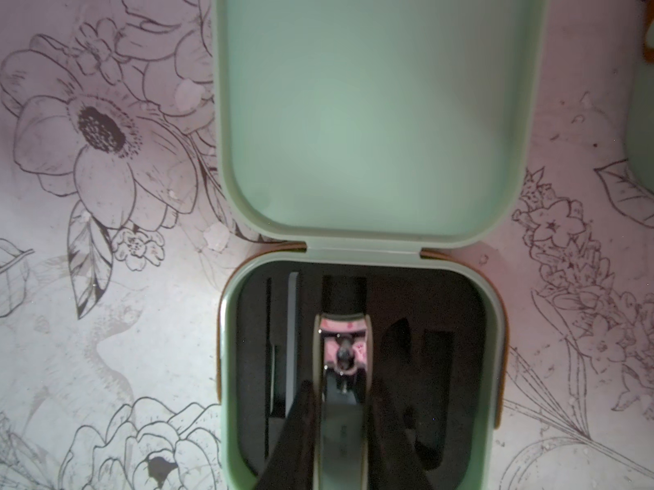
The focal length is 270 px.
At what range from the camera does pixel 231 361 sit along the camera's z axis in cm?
11.5

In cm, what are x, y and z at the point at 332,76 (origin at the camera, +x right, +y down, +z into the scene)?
(0.2, -5.7, 9.9)

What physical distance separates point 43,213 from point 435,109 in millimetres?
177

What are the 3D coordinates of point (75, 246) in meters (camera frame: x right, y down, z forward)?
(-0.117, 0.000, 0.134)

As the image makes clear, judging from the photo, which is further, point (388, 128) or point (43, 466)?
point (43, 466)

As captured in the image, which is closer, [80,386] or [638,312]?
[638,312]

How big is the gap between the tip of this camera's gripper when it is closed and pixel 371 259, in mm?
46

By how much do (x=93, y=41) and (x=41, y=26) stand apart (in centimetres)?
2.4

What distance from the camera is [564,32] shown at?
101 millimetres

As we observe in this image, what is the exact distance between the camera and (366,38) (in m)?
0.096

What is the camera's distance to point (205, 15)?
0.117 meters

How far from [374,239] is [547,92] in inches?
3.50

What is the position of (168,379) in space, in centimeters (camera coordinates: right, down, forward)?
(-7.5, 6.0, 13.7)

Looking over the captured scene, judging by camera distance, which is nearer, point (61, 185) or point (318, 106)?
point (318, 106)

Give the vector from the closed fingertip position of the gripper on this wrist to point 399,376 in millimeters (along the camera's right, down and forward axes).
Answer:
(25, 2, 17)

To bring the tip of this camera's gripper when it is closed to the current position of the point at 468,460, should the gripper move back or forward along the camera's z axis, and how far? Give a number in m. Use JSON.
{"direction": "forward", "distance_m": 0.018}

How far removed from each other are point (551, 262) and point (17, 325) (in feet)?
0.815

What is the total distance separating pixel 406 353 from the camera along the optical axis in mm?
112

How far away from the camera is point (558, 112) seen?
104mm

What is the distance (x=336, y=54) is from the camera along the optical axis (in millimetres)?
98

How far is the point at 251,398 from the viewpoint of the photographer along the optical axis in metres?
0.118

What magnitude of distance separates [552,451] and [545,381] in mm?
32

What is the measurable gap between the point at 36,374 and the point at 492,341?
0.695 ft

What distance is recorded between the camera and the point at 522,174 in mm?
102

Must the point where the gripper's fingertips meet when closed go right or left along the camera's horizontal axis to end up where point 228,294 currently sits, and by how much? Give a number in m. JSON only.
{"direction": "left", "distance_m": 0.044}
